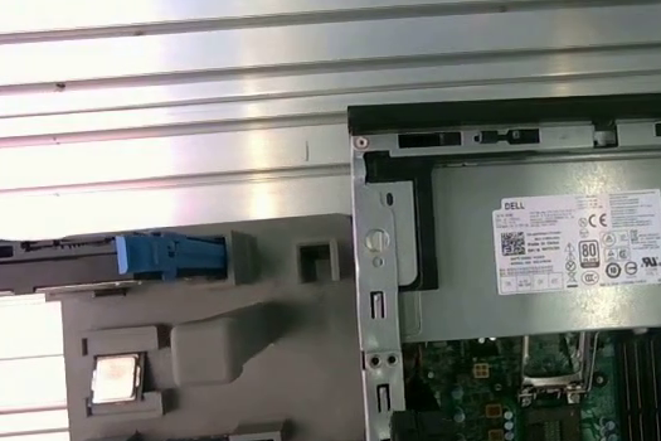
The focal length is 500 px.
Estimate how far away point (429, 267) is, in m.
0.209
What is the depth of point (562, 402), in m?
0.358
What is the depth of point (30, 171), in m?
0.377
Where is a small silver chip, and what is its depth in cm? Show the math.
Pixel: (117, 372)
Opposite edges: (92, 379), (140, 379)
Apparent span = 140 − 92 = 48 px
Real span ≈ 3.4 cm
Distance from the camera = focal length × real span / apparent span = 500 × 3.4 / 48 = 35.4 cm
